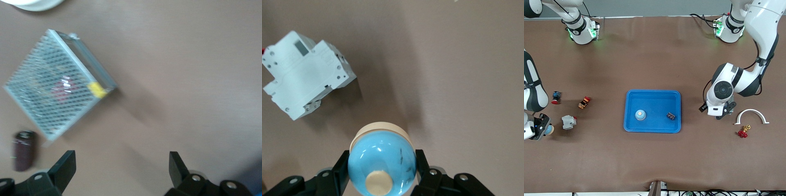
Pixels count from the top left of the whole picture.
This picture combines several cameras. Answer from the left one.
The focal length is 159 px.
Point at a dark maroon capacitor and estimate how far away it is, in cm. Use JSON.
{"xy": [24, 150], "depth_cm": 25.2}
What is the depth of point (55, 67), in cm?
19.3
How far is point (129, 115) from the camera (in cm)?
22.4
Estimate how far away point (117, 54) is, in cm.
21.1
